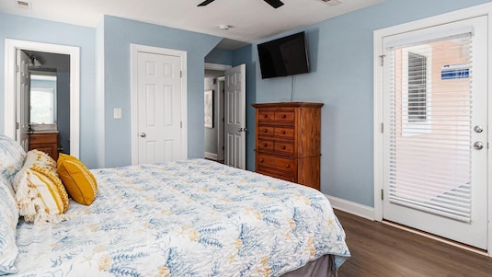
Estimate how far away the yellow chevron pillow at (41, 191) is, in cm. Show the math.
Opposite edges: (38, 150), (38, 225)
Physical size ~ 38.8 cm
Apparent size = 225 - 150 = 75 px
Focal length ~ 290 px
Distance from the camera = focal length * physical size / apparent size = 290 * 38.8 / 75 = 150.0 cm
